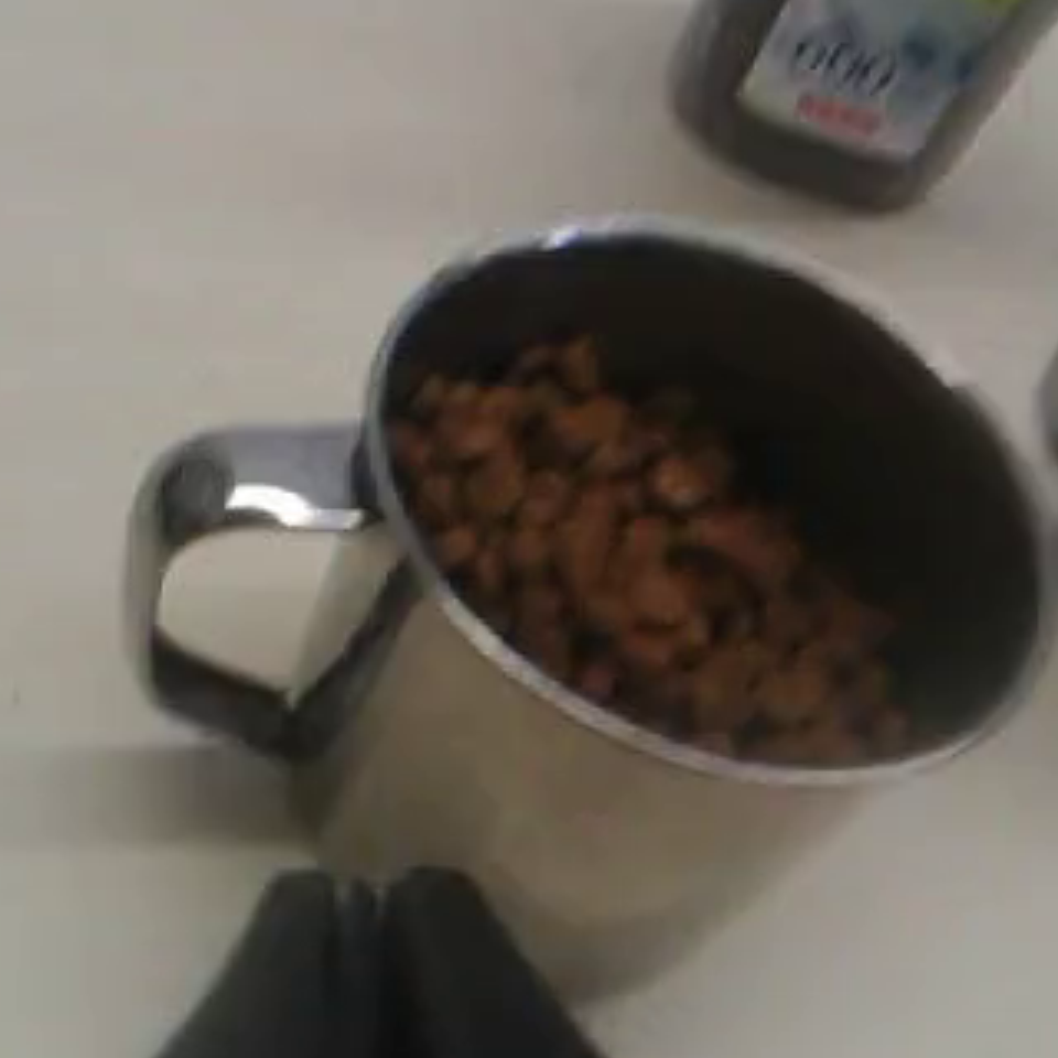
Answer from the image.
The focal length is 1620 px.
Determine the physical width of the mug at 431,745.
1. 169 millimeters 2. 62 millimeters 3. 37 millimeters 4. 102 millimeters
4.

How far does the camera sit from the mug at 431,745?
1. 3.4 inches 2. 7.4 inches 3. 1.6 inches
2.

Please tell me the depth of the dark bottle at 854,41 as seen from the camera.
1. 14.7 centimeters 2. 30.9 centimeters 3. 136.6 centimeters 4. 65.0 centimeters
2.

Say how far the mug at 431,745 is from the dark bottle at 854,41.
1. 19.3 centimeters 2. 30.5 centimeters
1.

